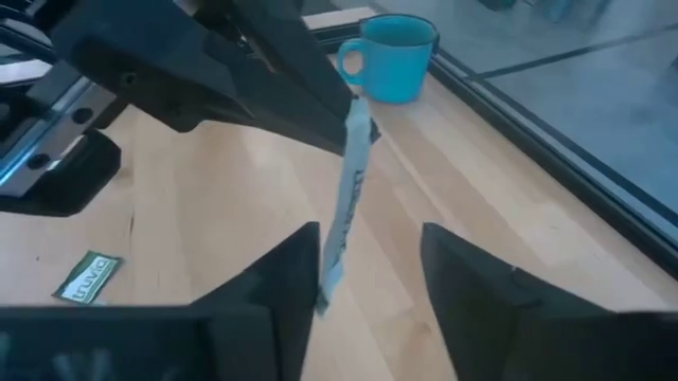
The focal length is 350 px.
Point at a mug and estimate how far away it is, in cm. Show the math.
Position in the image: (392, 80)
Edges: (347, 40), (427, 69)
Size in the image = sqrt((427 - 347)^2 + (69 - 40)^2) = 85 px
Real size ≈ 12.4 cm
Distance from the camera = focal length * real size / size in the image = 350 * 12.4 / 85 = 51.1 cm
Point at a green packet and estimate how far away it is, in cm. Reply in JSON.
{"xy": [97, 266], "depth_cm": 33.5}
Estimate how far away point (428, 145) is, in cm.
46.4
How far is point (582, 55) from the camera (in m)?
2.536
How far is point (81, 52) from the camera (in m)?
0.093
